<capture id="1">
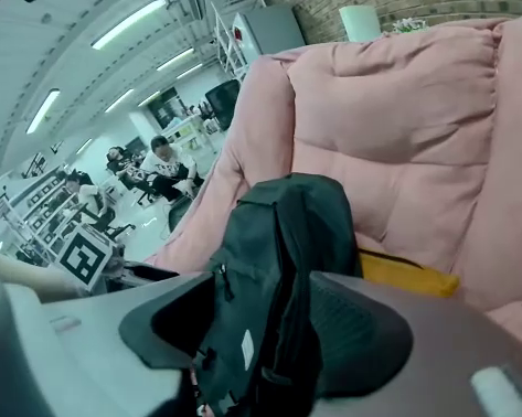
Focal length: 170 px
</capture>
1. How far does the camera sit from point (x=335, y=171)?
29.7 cm
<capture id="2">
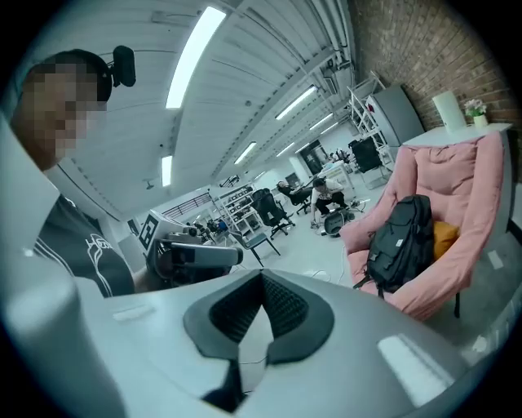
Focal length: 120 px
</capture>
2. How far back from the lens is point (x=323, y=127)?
400.0 cm
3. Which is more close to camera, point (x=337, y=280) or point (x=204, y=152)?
point (x=337, y=280)
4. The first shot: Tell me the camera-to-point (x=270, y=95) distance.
32.2 cm
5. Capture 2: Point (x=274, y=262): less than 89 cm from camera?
no
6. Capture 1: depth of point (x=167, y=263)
33.8 cm
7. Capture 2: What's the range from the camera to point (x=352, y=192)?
236.3 cm
